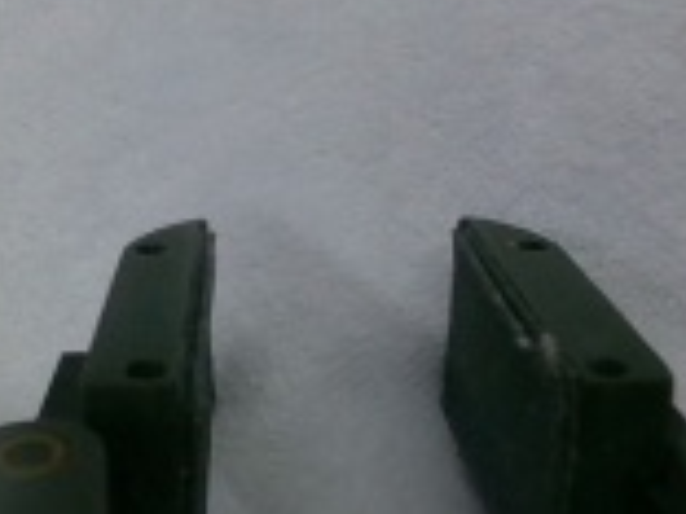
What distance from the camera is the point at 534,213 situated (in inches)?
5.54

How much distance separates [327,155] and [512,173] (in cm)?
2.8

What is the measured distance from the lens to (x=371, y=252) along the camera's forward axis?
0.462 ft

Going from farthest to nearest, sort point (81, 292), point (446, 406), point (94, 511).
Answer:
point (81, 292), point (446, 406), point (94, 511)

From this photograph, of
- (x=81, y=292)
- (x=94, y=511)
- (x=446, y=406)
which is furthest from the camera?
(x=81, y=292)

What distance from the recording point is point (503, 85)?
0.489 feet

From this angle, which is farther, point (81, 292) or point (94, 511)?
point (81, 292)

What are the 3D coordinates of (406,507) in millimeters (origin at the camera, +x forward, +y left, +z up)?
(120, -8, -31)

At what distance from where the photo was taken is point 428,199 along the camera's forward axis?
0.14 m

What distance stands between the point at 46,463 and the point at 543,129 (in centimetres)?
10.0

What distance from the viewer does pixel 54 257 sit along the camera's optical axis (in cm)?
14.6

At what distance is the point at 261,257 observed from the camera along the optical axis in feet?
0.47

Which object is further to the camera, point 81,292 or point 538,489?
point 81,292

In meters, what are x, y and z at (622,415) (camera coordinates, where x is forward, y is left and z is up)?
(0.074, -0.021, -0.012)

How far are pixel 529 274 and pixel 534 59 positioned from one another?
6.7cm

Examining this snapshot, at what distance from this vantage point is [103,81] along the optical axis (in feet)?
0.52

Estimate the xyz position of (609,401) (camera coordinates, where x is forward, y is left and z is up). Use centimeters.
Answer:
(7.3, -1.9, -1.1)

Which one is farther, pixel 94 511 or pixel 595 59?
pixel 595 59

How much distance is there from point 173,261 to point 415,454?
4.2 cm

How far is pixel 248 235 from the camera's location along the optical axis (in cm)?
14.5

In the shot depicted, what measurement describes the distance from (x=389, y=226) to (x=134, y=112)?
48mm

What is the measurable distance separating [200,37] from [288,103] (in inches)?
0.83

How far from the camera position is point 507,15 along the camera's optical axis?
15.4 cm
